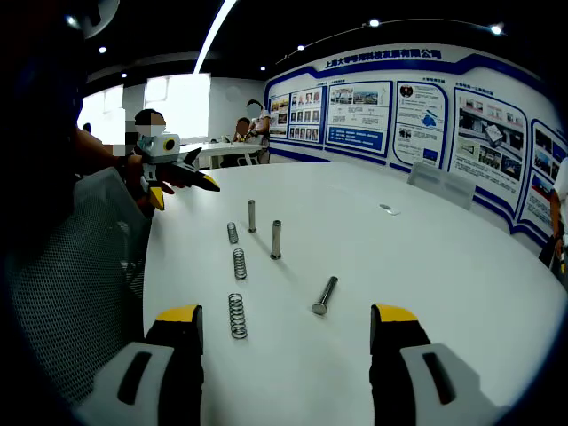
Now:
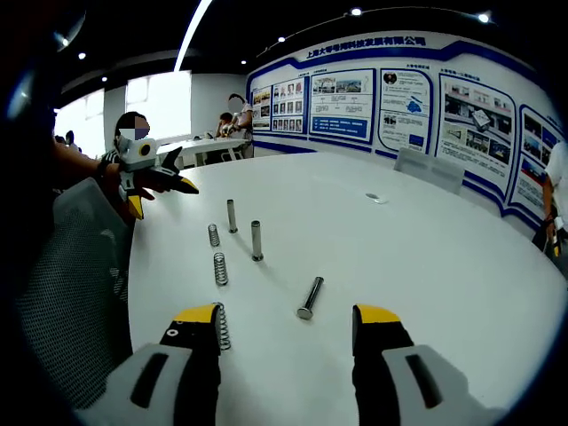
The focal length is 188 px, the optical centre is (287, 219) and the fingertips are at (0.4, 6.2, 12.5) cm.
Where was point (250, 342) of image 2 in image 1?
[266, 334]
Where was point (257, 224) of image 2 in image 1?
[279, 223]
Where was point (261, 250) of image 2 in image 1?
[279, 250]
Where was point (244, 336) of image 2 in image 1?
[260, 328]
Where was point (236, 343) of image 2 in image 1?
[251, 334]
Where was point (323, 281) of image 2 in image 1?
[337, 280]
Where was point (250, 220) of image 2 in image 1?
[272, 220]
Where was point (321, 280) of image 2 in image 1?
[336, 279]
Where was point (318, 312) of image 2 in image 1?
[332, 309]
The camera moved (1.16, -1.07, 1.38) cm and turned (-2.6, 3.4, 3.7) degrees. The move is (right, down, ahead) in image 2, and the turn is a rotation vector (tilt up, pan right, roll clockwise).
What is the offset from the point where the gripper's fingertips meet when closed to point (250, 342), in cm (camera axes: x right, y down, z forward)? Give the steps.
Same point in image 1: (266, 334)
Lens distortion: too large to triangulate
Depth ~ 14.9 cm
Right of the camera ~ -3.5 cm
Down from the camera ~ 11.7 cm
From the fingertips = (right, down, depth) - fingertips = (-3.5, 11.7, 14.9) - (0.4, 6.2, 12.5) = (-3.9, 5.5, 2.4) cm
Between the fingers? no
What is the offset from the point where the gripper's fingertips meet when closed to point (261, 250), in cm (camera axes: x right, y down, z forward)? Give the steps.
Same point in image 1: (279, 250)
Lens distortion: small
With the camera's turn undone = (279, 250) rotated by (2.6, -3.4, -3.7) degrees = (270, 242)
Disparity in x = 270 - 261 = 9 px, too small to triangulate
Depth ~ 25.5 cm
Right of the camera = (x - centre x) * depth / focal length = (261 - 287) * 25.5 / 188 = -3.5 cm
Down from the camera = (y - centre y) * depth / focal length = (250 - 219) * 25.5 / 188 = 4.2 cm
From the fingertips = (right, down, depth) - fingertips = (-3.5, 4.2, 25.5) - (0.4, 6.2, 12.5) = (-3.9, -2.0, 13.0) cm
Between the fingers? no
